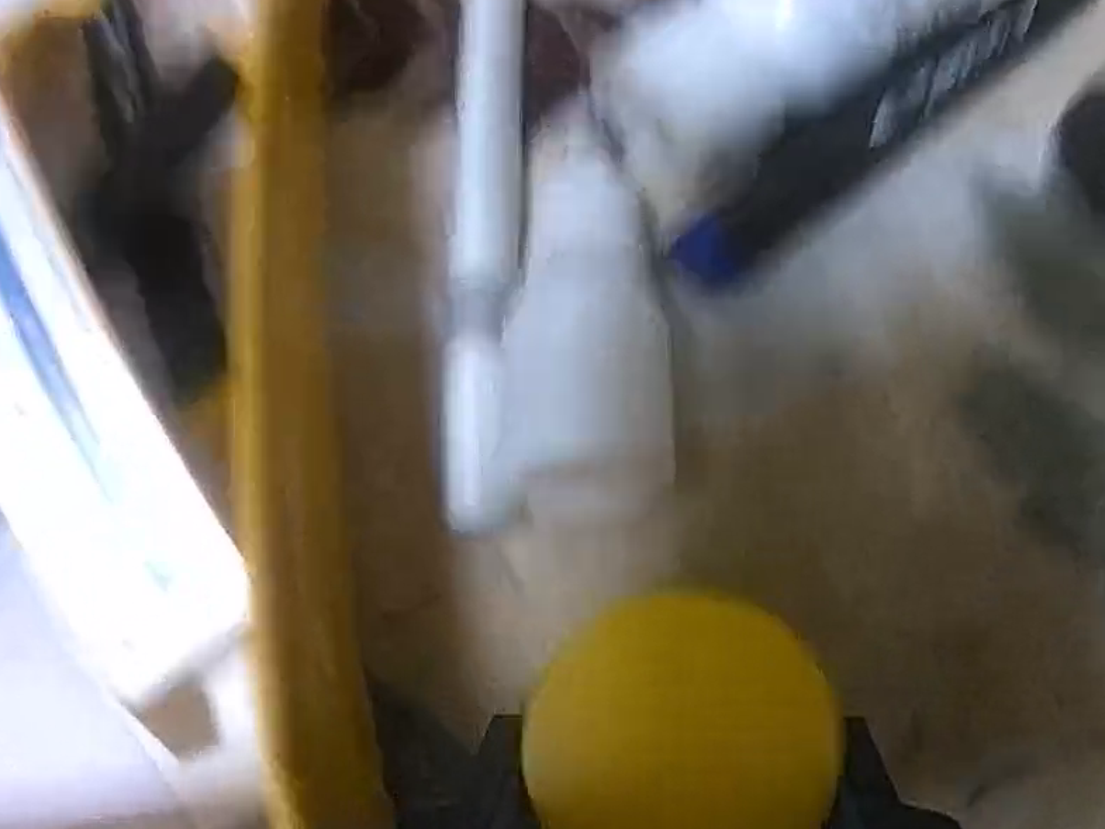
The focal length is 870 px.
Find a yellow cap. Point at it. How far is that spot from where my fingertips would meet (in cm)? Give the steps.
Where the fingertips would meet: at (677, 738), depth ≈ 13.1 cm
Yellow cap: at (682, 731), depth ≈ 10.0 cm
Ahead = object depth - fingertip depth = 10.0 - 13.1 = -3.1 cm
Right of the fingertips ≈ 0.1 cm
Down from the fingertips ≈ -0.9 cm
Total distance = √(ahead² + right² + down²) = √((-3.1)² + 0.1² + (-0.9)²) = 3.2 cm
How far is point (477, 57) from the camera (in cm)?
14.9
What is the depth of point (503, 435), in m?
0.125
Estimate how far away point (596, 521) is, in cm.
13.7
